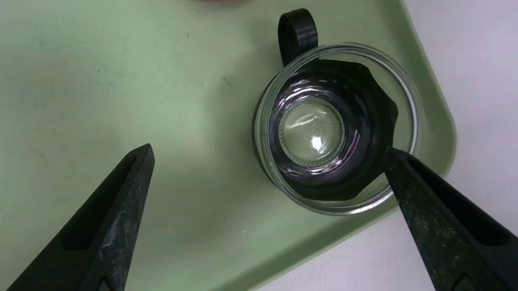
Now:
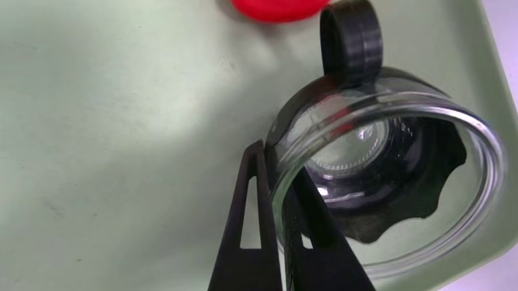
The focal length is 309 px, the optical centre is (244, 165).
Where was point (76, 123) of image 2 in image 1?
[60, 84]
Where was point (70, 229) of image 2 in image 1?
[56, 173]
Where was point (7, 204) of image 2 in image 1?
[3, 152]
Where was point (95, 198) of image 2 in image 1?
[76, 146]
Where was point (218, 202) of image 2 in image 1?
[180, 149]
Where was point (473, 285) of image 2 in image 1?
hidden
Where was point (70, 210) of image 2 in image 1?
[55, 157]
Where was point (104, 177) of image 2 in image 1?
[84, 129]
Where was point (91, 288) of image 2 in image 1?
hidden
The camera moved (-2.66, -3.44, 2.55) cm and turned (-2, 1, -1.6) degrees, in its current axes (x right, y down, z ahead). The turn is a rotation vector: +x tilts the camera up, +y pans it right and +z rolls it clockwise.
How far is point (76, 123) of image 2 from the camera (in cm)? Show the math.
In image 1: (60, 84)
Lens distortion: small
Corrected for the turn = (60, 84) rotated by (2, -1, 1.6) degrees = (53, 66)
Shift in y = 66 - 123 = -57 px
Pixels from centre = 66 - 165 = -99 px
Depth = (focal length * move down - pixels from centre * move ahead) / shift = (309 * (-3.44) - (-99) * 2.55) / (-57) = (-1062.96 - (-252.45)) / (-57) = -810.51 / (-57) = 14.2 cm
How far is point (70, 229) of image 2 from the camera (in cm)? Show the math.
In image 1: (56, 173)
Lens distortion: small
Corrected for the turn = (56, 173) rotated by (2, -1, 1.6) degrees = (49, 157)
Shift in y = 157 - 229 = -72 px
Pixels from centre = 157 - 165 = -8 px
Depth = (focal length * move down - pixels from centre * move ahead) / shift = (309 * (-3.44) - (-8) * 2.55) / (-72) = (-1062.96 - (-20.4)) / (-72) = -1042.56 / (-72) = 14.5 cm
